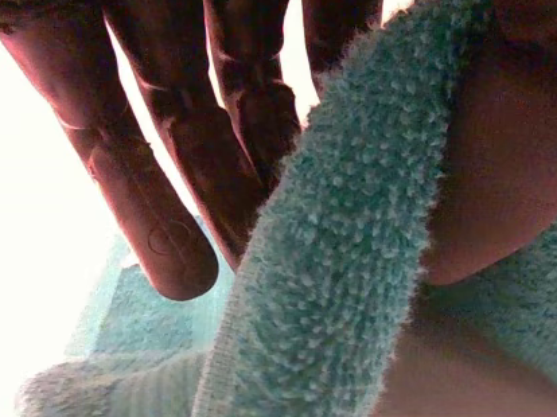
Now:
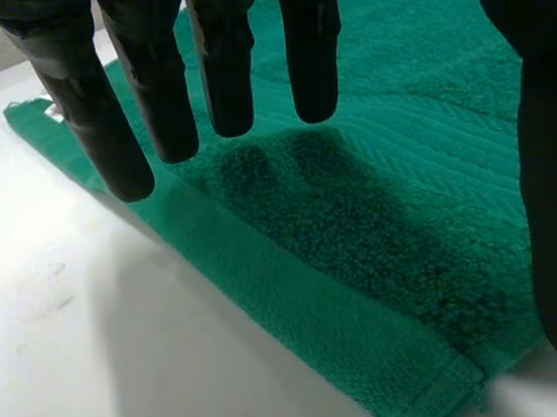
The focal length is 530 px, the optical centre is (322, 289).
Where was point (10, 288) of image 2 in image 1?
out of view
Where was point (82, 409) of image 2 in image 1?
out of view
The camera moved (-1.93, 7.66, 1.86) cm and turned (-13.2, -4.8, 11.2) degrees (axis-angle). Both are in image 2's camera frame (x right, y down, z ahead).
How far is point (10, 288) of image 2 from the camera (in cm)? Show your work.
In image 1: out of view, so can't triangulate
Depth by eye ≈ 17.9 cm
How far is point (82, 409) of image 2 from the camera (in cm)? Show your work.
In image 1: out of view, so can't triangulate
Depth by eye ≈ 13.0 cm
